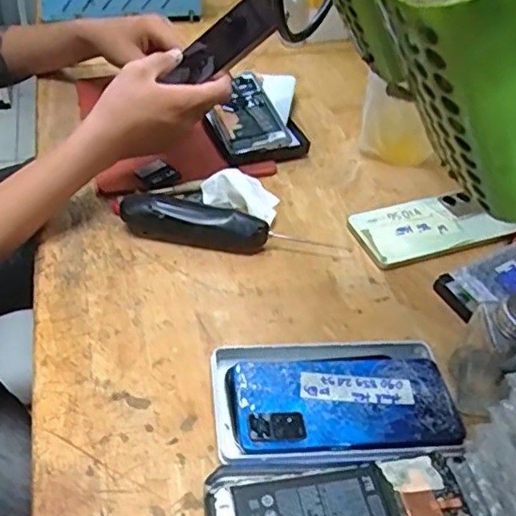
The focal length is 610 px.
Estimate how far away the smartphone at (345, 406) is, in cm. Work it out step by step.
Edges: (228, 409), (452, 401)
Physical size across the view ~ 16.9 cm
Size in pixels = sqrt((452 - 228)**2 + (409 - 401)**2) = 224 px
Depth = focal length * physical size / size in pixels = 610 * 16.9 / 224 = 46.0 cm
